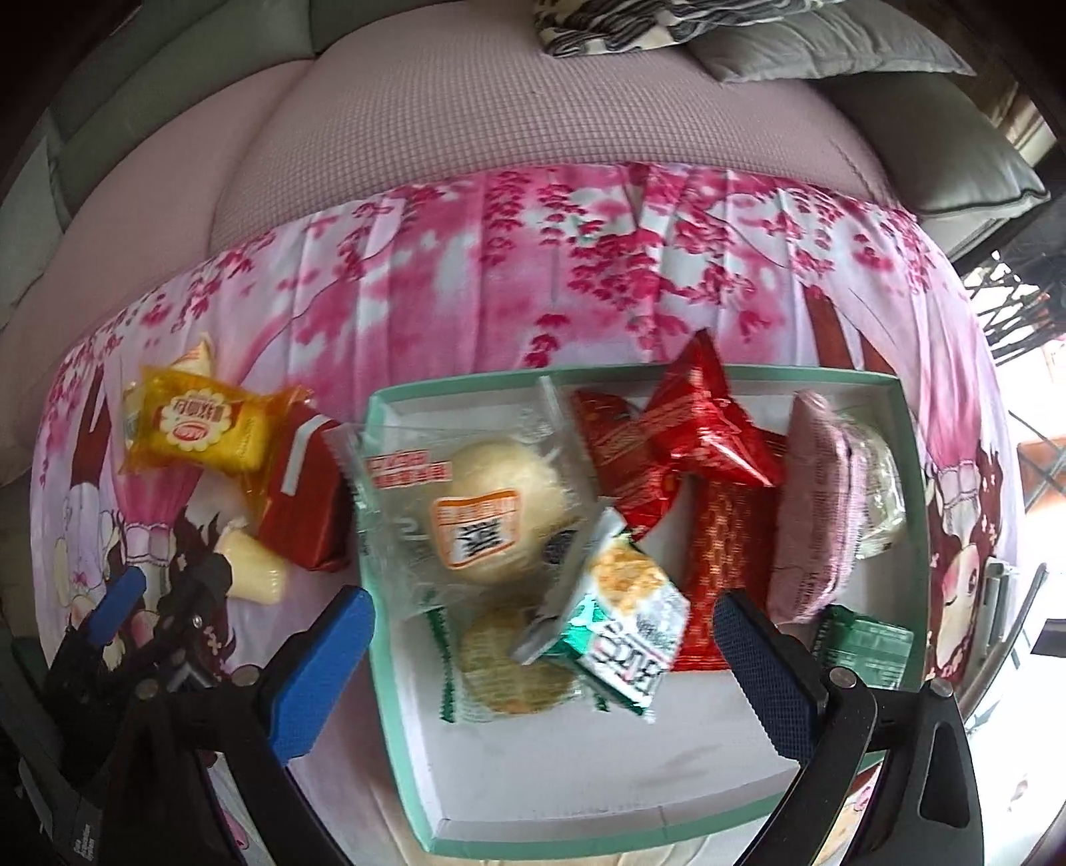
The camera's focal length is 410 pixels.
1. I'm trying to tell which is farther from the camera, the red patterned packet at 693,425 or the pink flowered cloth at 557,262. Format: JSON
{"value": "pink flowered cloth"}
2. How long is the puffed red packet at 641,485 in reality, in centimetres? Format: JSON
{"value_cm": 6.7}
